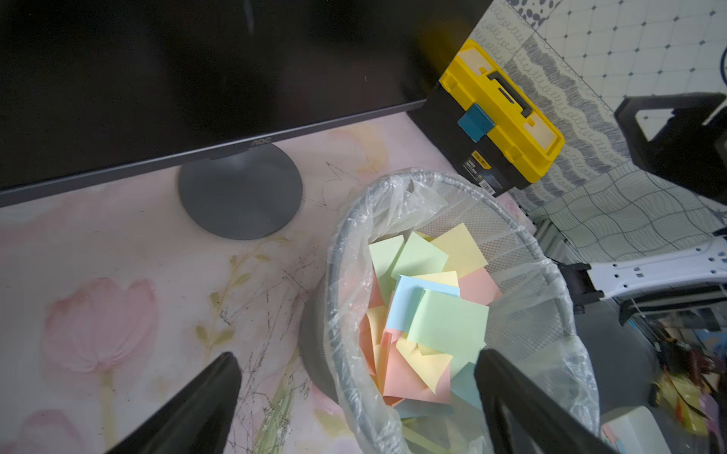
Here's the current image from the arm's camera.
From the lens, the yellow toolbox at pixel (500, 113) is about 0.55 m away.
From the lens, the point at (311, 226) is about 0.47 m away.
From the lens, the point at (496, 179) is about 0.64 m away.
